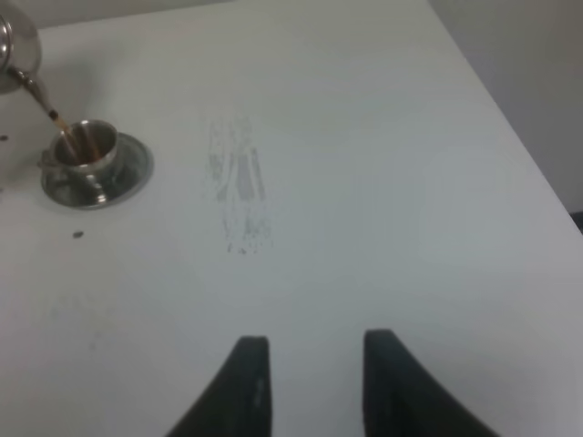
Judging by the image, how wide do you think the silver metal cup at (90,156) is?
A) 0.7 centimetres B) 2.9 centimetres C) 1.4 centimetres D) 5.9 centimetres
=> D
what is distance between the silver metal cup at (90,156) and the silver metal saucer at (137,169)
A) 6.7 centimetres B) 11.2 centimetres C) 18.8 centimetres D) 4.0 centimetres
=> D
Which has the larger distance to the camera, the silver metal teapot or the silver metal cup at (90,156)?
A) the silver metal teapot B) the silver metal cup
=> B
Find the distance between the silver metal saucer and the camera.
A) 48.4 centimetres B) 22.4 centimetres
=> A
